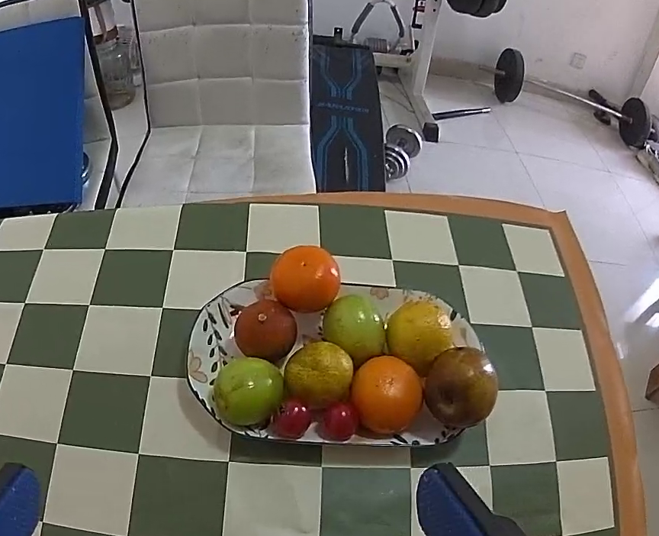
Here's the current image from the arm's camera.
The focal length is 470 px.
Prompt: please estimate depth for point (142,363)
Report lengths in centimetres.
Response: 41.2 centimetres.

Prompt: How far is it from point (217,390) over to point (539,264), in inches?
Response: 16.7 inches.

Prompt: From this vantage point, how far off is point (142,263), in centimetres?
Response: 48.1 centimetres.

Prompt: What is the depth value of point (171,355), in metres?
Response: 0.422 metres.

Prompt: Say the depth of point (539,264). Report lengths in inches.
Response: 21.9 inches.

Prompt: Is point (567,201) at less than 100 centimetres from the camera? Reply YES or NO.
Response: NO.

